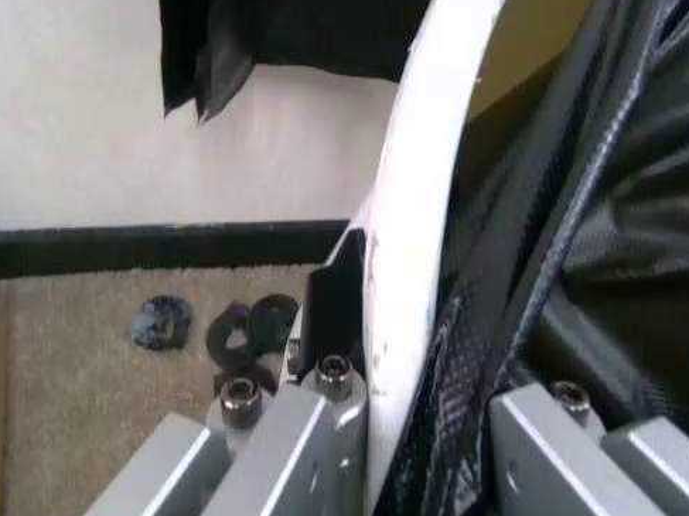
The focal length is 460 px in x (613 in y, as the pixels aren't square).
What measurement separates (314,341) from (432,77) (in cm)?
4.8

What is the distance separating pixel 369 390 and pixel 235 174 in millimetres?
395

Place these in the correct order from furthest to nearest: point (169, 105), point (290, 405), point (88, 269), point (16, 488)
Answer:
point (88, 269) > point (16, 488) > point (169, 105) > point (290, 405)

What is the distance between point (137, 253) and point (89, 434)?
0.14m

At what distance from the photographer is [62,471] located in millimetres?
403

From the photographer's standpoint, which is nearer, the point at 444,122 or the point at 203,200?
the point at 444,122

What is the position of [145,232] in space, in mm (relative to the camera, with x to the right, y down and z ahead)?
(-203, -19, 464)

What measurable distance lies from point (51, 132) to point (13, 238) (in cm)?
10.6

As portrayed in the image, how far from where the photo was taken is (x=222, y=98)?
1.109 feet

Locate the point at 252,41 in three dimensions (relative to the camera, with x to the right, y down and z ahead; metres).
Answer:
(-0.071, -0.126, 0.356)

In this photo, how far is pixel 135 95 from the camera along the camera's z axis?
1.241 feet

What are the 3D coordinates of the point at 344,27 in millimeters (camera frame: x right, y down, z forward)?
(0, -137, 365)

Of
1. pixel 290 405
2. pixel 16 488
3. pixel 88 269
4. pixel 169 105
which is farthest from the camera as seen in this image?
pixel 88 269

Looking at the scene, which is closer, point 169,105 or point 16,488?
point 169,105

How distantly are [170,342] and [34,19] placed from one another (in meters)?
0.26

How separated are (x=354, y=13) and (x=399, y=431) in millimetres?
318

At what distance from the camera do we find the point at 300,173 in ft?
1.56

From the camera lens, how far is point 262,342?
504 mm

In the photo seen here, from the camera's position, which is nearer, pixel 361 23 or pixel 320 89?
pixel 361 23

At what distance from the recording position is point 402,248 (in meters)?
0.08

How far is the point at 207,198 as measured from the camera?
465 mm

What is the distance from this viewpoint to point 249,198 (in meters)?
0.48

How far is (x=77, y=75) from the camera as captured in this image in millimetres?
358
